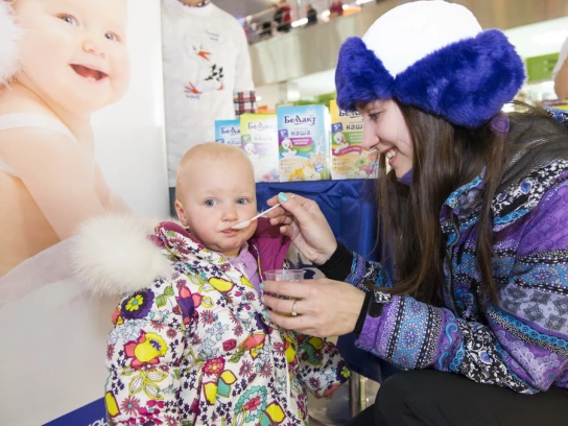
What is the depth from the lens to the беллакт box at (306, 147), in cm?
212.5
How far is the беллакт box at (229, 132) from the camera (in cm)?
235.9
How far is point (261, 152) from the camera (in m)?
2.273
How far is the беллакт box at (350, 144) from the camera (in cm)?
207.4
